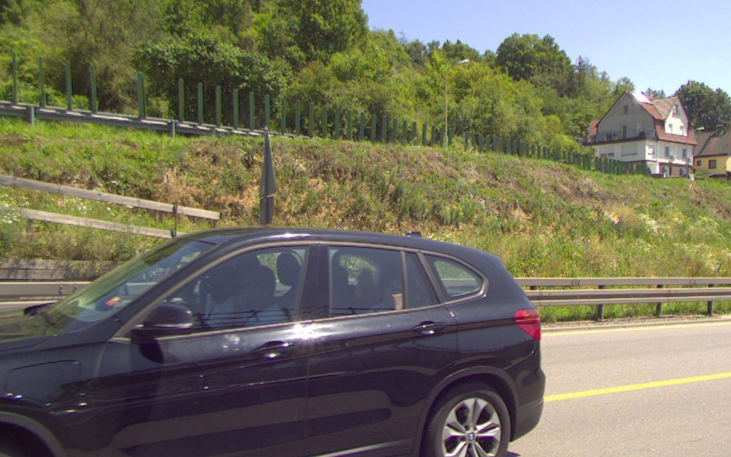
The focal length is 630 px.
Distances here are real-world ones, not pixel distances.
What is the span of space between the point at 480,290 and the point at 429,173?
1792cm

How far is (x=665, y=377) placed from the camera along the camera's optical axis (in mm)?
7231

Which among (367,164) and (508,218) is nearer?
(367,164)

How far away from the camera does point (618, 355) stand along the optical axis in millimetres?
8421

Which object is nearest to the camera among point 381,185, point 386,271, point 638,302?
point 386,271

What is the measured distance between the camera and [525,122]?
47.1 m

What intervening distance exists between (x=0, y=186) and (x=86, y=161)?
410 centimetres

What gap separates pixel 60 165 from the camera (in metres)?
15.1

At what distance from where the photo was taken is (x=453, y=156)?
24.9 metres

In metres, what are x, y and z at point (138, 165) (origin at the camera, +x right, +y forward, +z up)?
(-5.72, 16.23, 1.51)

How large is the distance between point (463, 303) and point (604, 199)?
1048 inches

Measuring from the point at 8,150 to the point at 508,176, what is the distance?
17741mm

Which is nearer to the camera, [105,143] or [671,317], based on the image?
[671,317]

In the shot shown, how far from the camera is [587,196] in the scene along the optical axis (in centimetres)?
2822

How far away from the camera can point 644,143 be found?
77.4 metres

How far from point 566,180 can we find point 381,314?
84.6 ft

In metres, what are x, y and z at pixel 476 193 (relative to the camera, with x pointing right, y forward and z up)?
(4.01, 22.59, 1.21)

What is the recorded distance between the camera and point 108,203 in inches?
532

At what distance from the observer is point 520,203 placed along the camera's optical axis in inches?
930

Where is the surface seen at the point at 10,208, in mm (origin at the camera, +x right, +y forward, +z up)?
(-5550, 10151, 288)

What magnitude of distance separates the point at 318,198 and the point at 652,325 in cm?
978

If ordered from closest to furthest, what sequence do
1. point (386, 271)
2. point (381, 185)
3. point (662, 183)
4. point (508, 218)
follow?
point (386, 271) → point (381, 185) → point (508, 218) → point (662, 183)
